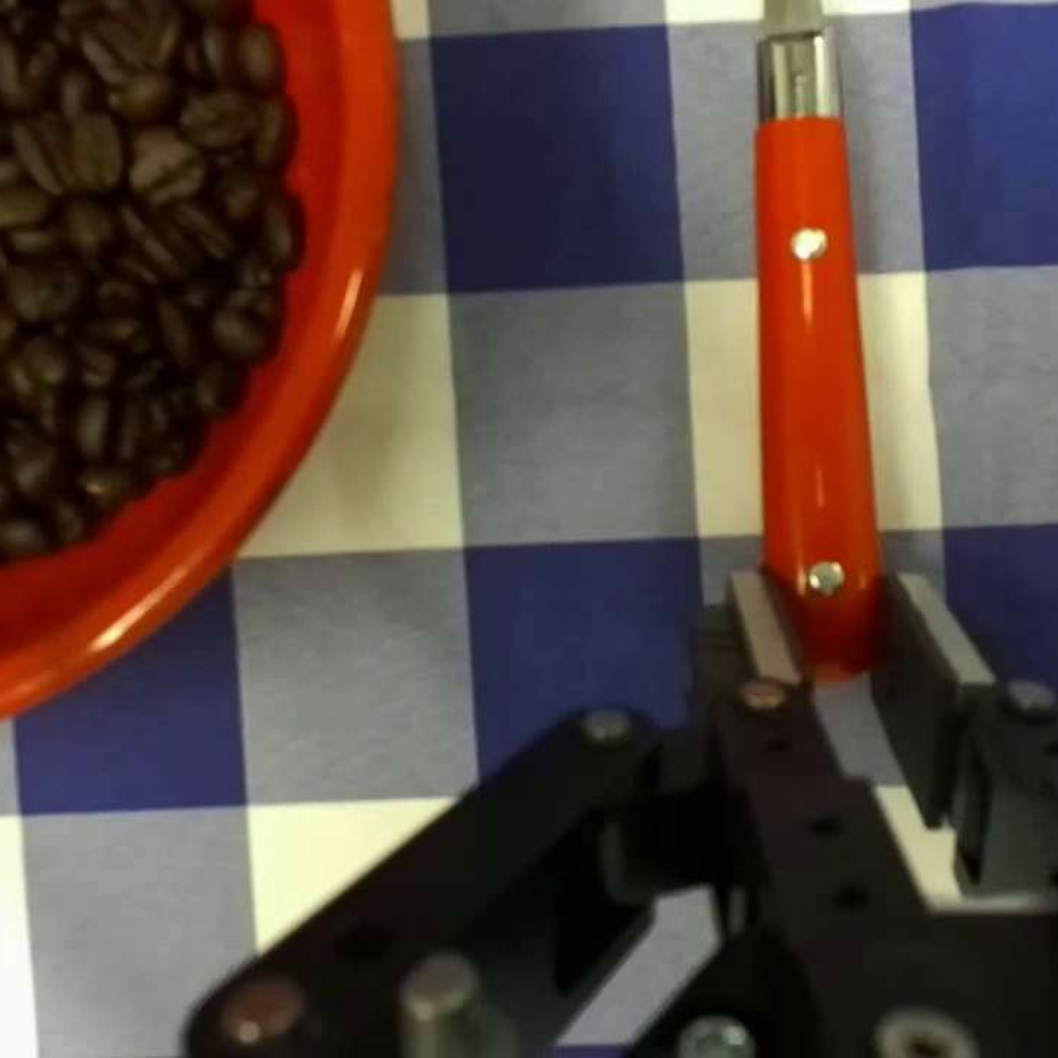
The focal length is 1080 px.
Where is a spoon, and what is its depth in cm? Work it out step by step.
Location: (811, 368)
Endpoints: (759, 343), (860, 335)
Size in the image = √((860 − 759)² + (343 − 335)²) = 101 px
Real size ≈ 1.6 cm
Depth = focal length × real size ÷ size in the image = 1080 × 1.6 ÷ 101 = 17.1 cm
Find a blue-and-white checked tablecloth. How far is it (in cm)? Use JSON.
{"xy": [569, 426], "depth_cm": 18.3}
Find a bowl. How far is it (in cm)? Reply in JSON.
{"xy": [344, 278], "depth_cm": 13.0}
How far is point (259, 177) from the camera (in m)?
0.171
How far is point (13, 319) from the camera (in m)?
0.169
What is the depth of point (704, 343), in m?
0.182
